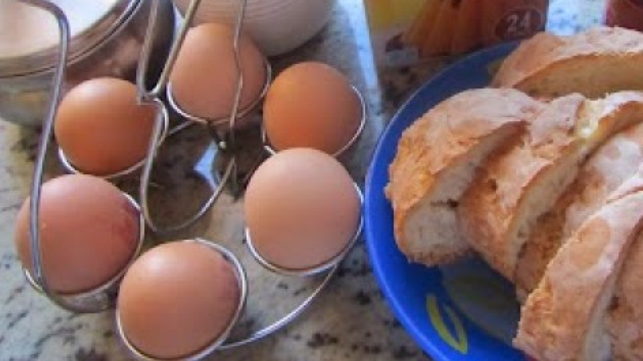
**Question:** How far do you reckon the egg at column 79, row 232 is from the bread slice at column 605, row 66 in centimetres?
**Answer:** 23.4 centimetres

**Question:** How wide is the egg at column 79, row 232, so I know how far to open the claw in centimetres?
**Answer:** 4.8 centimetres

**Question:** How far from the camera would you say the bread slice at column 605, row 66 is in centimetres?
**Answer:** 47.7 centimetres

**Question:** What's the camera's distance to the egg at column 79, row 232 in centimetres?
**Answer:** 44.7 centimetres

